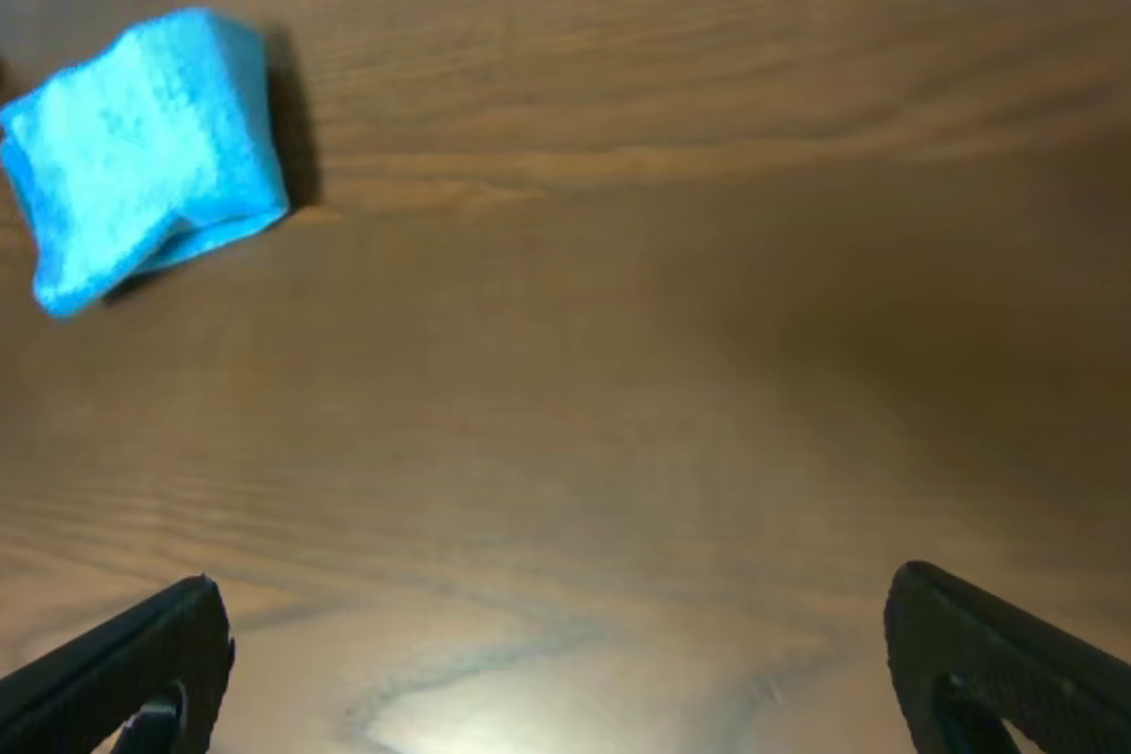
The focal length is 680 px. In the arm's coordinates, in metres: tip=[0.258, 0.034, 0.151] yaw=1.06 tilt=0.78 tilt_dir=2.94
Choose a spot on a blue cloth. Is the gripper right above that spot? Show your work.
Blue cloth: at (135, 153)
Where the gripper would land: (675, 602)
Offset right in the picture ≈ -0.246 m
Offset up in the picture ≈ 0.208 m
Picture right, in the arm's axes = (cos(yaw), sin(yaw)) = (cos(1.06), sin(1.06)) = (0.489, 0.872)
Picture up, in the arm's axes = (-sin(yaw), cos(yaw)) = (-0.872, 0.489)
Move = offset right × picture right + offset up × picture up = -0.246 × (0.489, 0.872) + 0.208 × (-0.872, 0.489) = (-0.302, -0.113) m
New position = tip + move = (0.258, 0.034) + (-0.302, -0.113) = (-0.044, -0.079) m
Length of the move = √((-0.302)² + (-0.113)²) = 0.322 m
Lined up (within 0.02 m)? 0.322 ≥ 0.02, so no
